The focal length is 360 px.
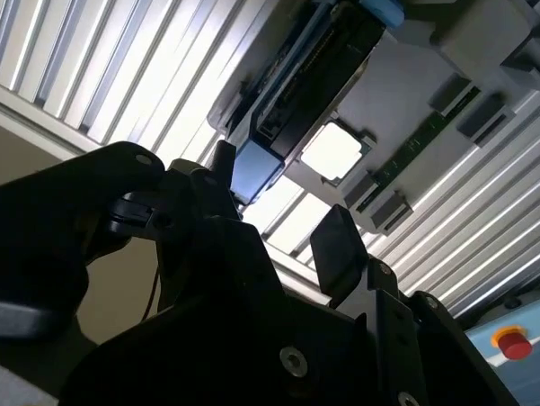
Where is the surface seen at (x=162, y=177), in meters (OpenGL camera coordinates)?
(-0.032, 0.007, -0.104)

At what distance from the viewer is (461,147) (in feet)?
1.042

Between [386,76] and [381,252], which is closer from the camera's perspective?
[386,76]

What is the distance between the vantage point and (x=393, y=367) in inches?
2.87

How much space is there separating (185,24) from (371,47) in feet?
0.609

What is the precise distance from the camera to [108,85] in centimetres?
29.5

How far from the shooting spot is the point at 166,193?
10.3cm

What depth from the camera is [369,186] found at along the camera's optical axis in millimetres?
313

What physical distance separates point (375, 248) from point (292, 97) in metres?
0.267

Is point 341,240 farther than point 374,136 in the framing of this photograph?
No

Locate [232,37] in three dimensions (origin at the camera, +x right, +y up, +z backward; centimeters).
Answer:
(-3.0, 13.0, -27.8)

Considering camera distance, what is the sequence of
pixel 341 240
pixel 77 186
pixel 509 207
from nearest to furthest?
pixel 77 186 → pixel 341 240 → pixel 509 207

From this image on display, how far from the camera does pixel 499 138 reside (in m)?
0.321

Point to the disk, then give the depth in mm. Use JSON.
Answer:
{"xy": [295, 87], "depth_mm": 150}

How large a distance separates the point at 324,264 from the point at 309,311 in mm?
54

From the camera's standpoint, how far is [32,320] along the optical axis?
0.189ft

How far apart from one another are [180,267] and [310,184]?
0.815ft

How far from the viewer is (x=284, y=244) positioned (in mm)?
376
